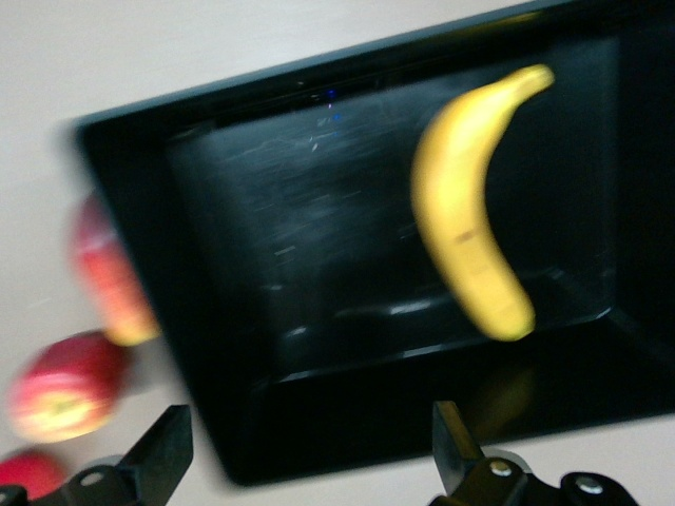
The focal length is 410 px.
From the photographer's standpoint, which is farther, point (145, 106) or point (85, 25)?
point (85, 25)

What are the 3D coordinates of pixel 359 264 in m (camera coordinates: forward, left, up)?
(0.315, -0.014, -0.005)

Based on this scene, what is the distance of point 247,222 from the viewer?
303mm

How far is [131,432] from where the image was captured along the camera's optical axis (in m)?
0.382

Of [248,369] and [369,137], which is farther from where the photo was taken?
[248,369]

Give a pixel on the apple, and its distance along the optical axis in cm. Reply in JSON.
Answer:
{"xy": [63, 385], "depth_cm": 28.9}

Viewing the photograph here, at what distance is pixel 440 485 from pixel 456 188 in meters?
0.307

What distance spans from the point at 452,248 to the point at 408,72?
11.9 cm

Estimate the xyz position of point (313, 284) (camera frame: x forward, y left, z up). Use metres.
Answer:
(0.321, 0.021, -0.021)

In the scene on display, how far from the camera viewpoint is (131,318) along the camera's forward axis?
0.280 meters

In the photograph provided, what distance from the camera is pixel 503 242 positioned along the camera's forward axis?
309 millimetres

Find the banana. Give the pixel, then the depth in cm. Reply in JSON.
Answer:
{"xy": [469, 200], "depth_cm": 26.4}

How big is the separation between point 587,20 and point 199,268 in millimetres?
295

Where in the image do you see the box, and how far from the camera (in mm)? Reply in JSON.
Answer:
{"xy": [316, 241], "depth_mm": 309}

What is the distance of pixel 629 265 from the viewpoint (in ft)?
0.970

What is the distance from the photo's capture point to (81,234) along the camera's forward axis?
25.7 cm

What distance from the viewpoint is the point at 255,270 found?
31.7 cm

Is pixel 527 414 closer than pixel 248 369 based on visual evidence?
Yes

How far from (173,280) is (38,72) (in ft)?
0.552

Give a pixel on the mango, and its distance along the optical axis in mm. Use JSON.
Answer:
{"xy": [104, 275], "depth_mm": 261}

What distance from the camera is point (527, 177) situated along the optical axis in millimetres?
291
